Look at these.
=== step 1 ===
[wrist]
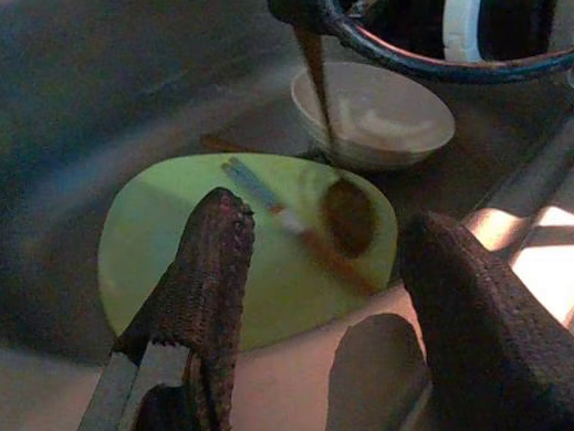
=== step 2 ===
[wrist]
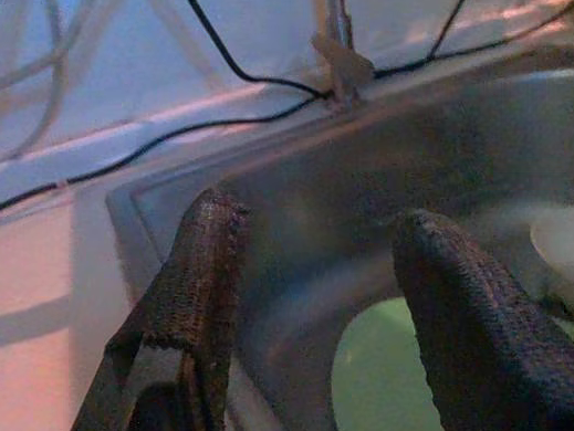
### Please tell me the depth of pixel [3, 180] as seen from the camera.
~36.7 cm

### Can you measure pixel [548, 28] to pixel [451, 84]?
~19.9 cm

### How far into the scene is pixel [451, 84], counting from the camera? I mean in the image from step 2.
~45.0 cm

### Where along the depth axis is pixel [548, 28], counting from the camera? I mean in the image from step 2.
~53.8 cm

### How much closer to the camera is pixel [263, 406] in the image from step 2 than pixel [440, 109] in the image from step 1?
25.5 cm

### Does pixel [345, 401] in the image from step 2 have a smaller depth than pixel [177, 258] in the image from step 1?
no

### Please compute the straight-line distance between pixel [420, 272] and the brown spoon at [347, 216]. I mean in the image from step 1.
~25.0 cm

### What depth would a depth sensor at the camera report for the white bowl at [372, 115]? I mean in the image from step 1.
~41.8 cm

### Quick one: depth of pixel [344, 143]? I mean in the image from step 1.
~36.3 cm

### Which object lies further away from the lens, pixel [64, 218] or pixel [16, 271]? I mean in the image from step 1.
pixel [64, 218]

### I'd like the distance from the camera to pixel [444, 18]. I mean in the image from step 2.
~51.5 cm

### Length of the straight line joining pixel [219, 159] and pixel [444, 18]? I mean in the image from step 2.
~33.1 cm

